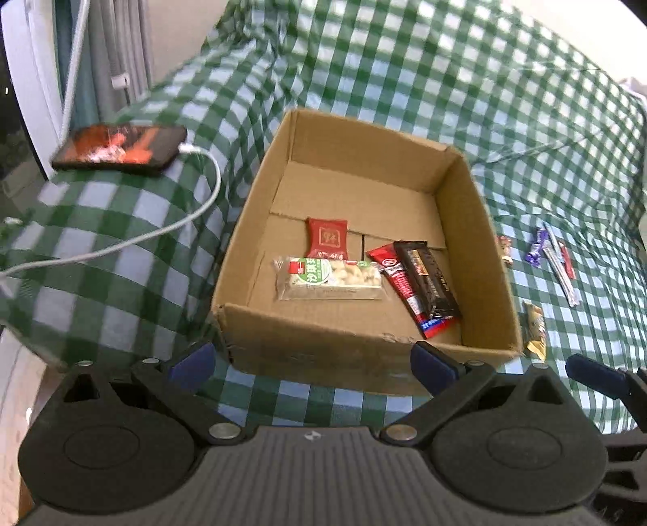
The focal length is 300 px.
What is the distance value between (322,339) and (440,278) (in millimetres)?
205

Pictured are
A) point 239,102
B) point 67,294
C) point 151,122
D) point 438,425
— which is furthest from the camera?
point 239,102

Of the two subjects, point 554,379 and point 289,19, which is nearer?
point 554,379

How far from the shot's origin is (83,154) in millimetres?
231

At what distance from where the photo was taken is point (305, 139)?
0.445 m

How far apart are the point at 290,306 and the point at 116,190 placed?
22.0 centimetres

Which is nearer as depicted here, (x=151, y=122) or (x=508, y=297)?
(x=508, y=297)

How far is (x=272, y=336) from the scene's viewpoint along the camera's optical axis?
230 millimetres

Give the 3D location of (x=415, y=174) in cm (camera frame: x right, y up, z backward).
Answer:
(16.7, 16.0, -46.5)

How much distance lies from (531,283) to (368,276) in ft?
1.155

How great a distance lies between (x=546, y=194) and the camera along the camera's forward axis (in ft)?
1.939

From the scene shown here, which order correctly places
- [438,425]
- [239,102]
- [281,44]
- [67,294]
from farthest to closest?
[281,44] → [239,102] → [67,294] → [438,425]

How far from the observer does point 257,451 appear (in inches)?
2.07

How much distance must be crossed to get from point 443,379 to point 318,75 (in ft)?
2.070

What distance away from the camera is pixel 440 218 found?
1.496 feet

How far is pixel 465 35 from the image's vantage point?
434mm

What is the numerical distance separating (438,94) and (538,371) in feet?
2.119

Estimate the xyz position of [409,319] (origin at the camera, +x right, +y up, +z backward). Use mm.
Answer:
(113, -58, -344)

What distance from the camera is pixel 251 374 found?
310 mm

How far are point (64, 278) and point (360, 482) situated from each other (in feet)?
0.797

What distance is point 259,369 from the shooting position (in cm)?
29.5

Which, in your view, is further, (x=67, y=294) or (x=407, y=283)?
(x=407, y=283)

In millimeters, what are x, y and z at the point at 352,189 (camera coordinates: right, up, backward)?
(60, 127, -464)
